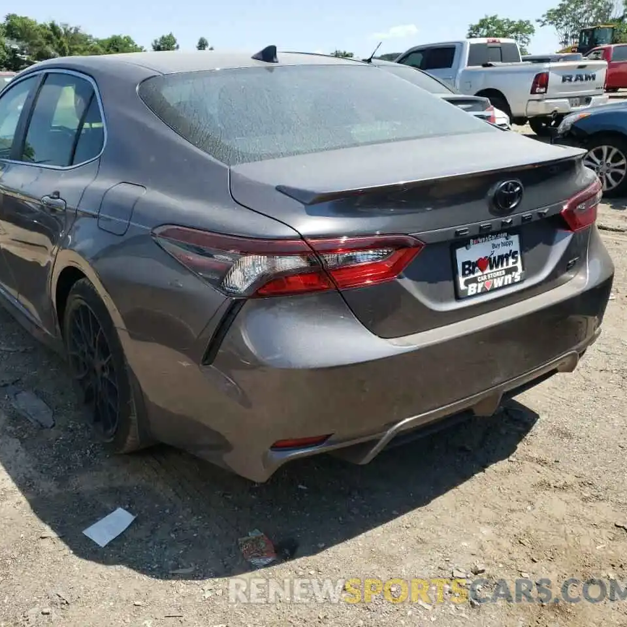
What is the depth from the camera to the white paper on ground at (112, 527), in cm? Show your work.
Edge pixels: (91, 540), (127, 511)
True size across the view: about 18.3 cm
Size in pixels = sqrt((127 - 91)^2 + (540 - 511)^2) = 46 px
Focal length: about 690 px
Distance = focal length * true size / size in pixels = 690 * 18.3 / 46 = 274.5 cm
